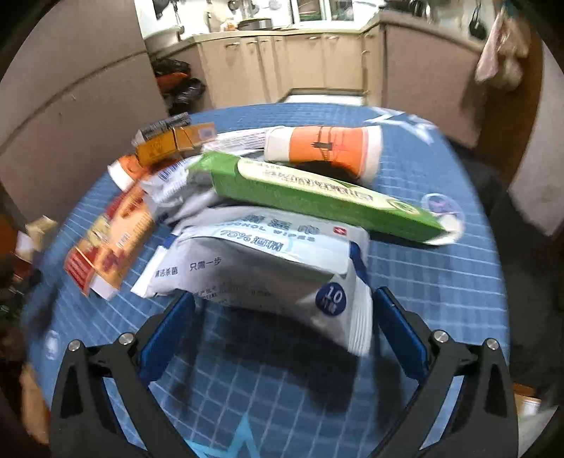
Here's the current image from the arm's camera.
depth difference (the yellow box near column 176, row 141 farther than the green carton near column 317, row 197) - 65 mm
depth difference (the orange carton near column 109, row 243 farther than the white alcohol wipes packet near column 254, row 268) - 44 mm
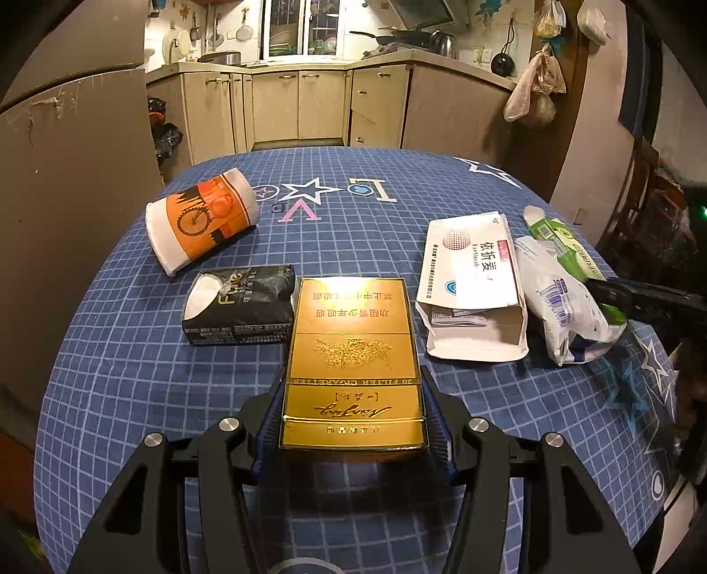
depth difference (the open white medicine box near column 473, row 286 farther than the gold cigarette box near column 353, row 335) - 33 mm
depth difference (the orange paper cup near column 203, row 220 farther than the crumpled white wrapper near column 561, row 304) - 37 mm
